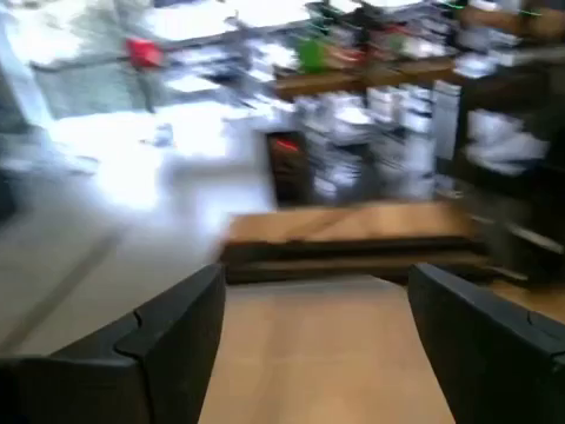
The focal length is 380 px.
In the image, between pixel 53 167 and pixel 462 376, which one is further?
pixel 53 167

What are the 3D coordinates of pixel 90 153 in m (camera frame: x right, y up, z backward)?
(-2.055, 0.623, -4.094)

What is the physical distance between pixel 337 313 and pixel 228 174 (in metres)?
2.748

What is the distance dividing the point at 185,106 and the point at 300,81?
2.726 m

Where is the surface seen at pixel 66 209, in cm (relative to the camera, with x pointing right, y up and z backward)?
(-168.0, 2.3, -297.8)

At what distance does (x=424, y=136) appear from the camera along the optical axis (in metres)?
2.214

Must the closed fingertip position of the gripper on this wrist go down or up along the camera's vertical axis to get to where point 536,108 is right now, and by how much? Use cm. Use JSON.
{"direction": "up", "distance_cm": 11.6}

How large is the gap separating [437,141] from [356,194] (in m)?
0.524

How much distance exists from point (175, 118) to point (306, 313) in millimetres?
3998

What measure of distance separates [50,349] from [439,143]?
6.941 ft

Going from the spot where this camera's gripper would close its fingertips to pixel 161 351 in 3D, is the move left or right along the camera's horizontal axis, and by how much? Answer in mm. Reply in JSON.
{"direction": "left", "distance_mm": 32}

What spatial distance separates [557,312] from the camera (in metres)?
0.337

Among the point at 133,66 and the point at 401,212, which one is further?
the point at 133,66

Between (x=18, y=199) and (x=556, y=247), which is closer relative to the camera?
(x=556, y=247)

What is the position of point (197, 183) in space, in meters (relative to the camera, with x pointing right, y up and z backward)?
(-0.670, 0.227, -3.020)

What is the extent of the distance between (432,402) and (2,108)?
4.552 m

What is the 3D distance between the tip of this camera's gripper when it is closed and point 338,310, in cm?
29.0

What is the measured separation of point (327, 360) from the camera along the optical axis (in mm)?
333

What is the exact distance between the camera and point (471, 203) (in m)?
0.469

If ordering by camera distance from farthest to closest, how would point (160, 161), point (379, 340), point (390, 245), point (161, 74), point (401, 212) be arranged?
point (161, 74)
point (160, 161)
point (401, 212)
point (390, 245)
point (379, 340)

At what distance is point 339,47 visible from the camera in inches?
63.91

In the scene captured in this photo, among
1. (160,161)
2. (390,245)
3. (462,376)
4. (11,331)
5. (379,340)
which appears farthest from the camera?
(160,161)

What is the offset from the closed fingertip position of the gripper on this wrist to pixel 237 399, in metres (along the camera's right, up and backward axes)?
(-0.049, -0.134, -0.201)

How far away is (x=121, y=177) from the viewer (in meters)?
3.401

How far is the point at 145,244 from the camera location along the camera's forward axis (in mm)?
2305

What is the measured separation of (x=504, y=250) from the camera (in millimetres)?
387

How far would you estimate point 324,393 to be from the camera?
30.5 centimetres
